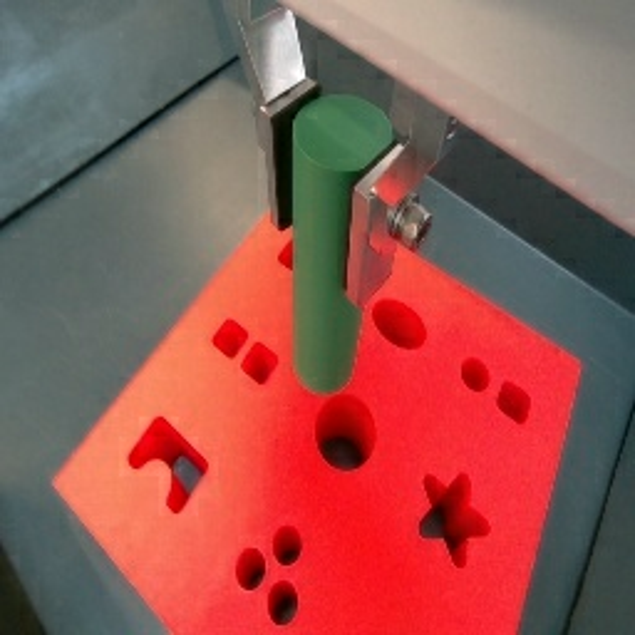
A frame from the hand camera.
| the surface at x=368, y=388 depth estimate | 23.8 centimetres |
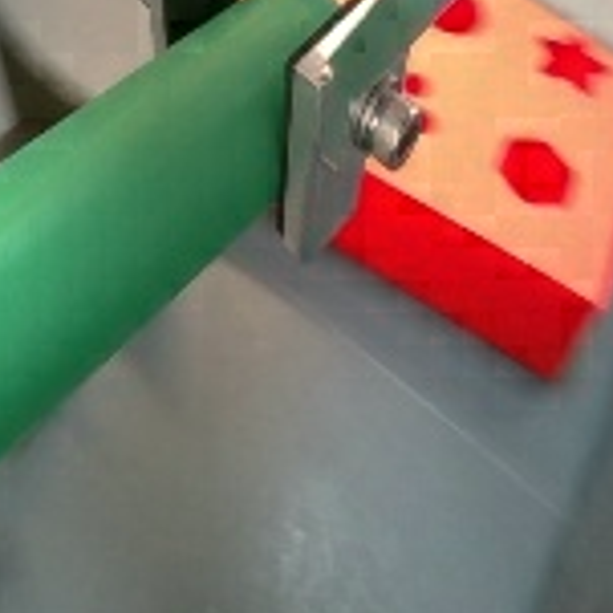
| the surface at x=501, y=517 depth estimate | 28.9 centimetres |
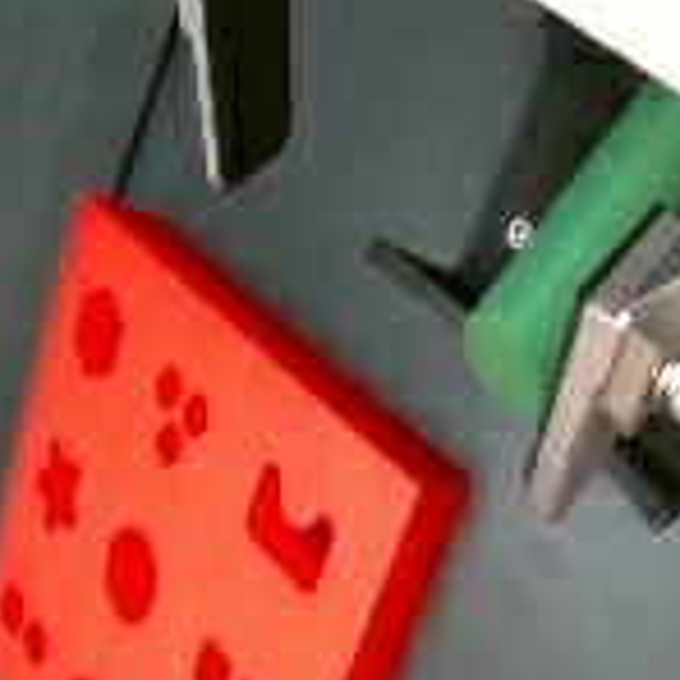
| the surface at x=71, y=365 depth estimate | 38.5 centimetres |
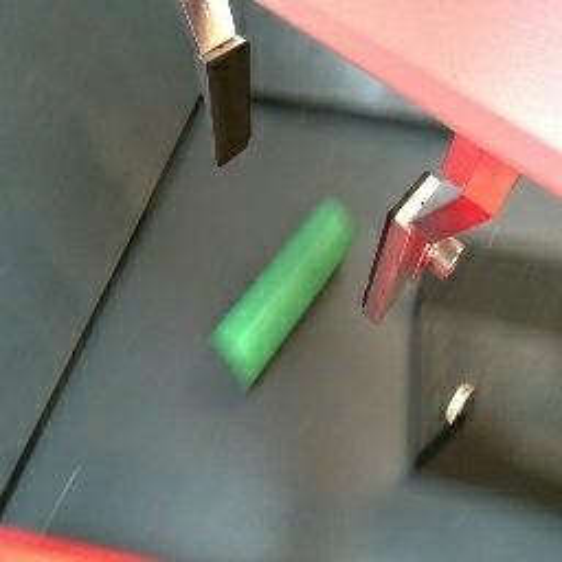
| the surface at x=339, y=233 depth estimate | 22.1 centimetres |
